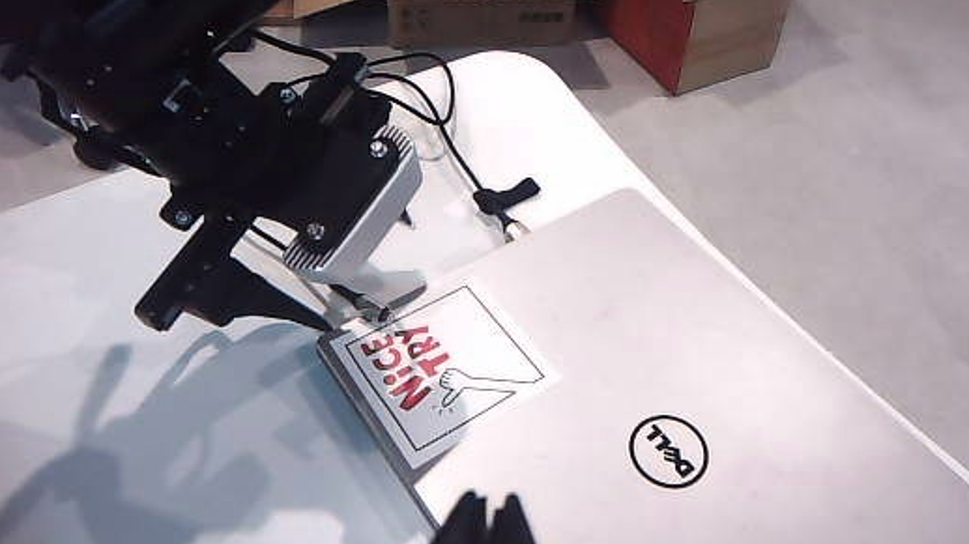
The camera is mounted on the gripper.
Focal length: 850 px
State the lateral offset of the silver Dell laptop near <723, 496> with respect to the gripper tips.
Right: 7.7 cm.

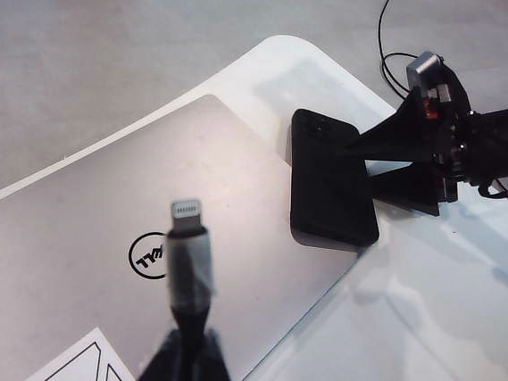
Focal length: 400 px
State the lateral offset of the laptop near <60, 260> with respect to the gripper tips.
Left: 12.1 cm.

